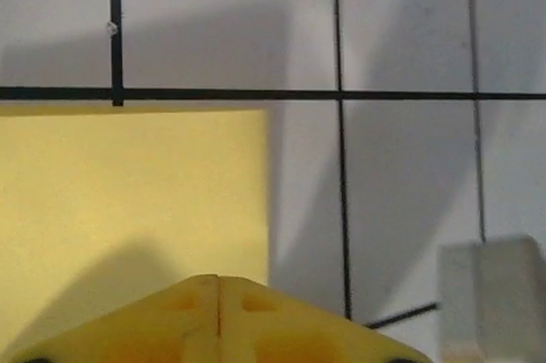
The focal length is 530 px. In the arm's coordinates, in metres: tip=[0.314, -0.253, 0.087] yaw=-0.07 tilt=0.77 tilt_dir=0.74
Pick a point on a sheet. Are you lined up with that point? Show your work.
Sheet: pixel (117, 188)
Going straight down, the gripper lands at: (66, 238)
Error right in the image ≈ 0.017 m
Error up in the image ≈ 0.014 m
Image right, in the arm's axes = (cos(yaw), sin(yaw)) = (cos(-0.07), sin(-0.07)) = (0.998, -0.070)
Image up, in the arm's axes = (-sin(yaw), cos(yaw)) = (0.070, 0.998)
Move = error right × image right + error up × image up = 0.017 × (0.998, -0.070) + 0.014 × (0.070, 0.998) = (0.018, 0.013) m
New position = tip + move = (0.314, -0.253) + (0.018, 0.013) = (0.332, -0.240) m
Length of the move = √(0.018² + 0.013²) = 0.022 m
Lined up (within 0.02 m)? 0.022 ≥ 0.02, so no
